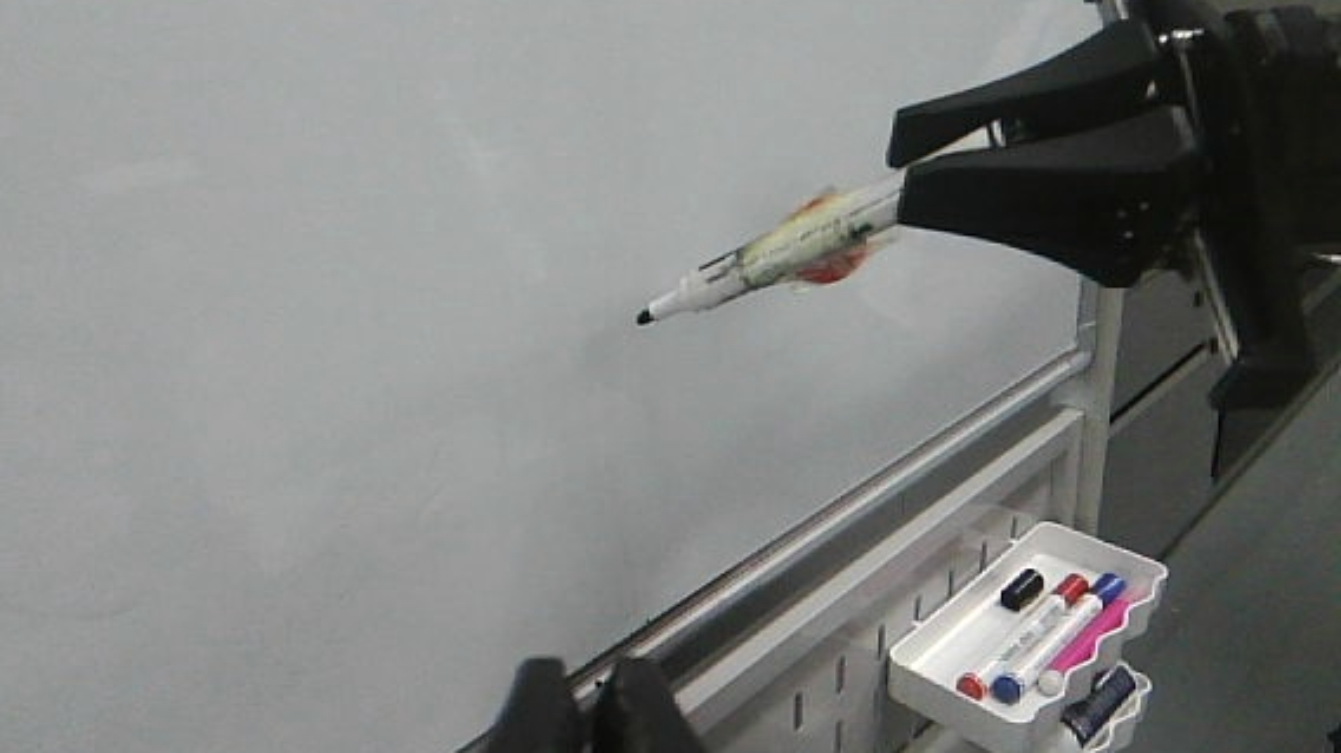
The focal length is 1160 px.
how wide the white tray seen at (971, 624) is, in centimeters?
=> about 9.8 centimeters
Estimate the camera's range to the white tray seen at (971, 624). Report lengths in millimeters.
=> about 711 millimeters
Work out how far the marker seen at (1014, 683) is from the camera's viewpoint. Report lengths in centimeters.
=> about 65.3 centimeters
